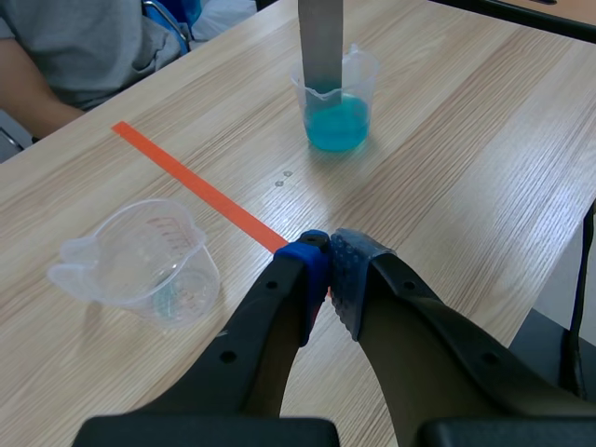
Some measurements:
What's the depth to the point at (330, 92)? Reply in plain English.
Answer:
Depth: 36.5 centimeters.
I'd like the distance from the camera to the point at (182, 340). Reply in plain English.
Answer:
32.3 centimeters from the camera.
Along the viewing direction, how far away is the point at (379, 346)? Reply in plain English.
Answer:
I'd say 8.3 centimeters.
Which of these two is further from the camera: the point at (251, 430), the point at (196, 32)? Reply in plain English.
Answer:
I think the point at (196, 32).
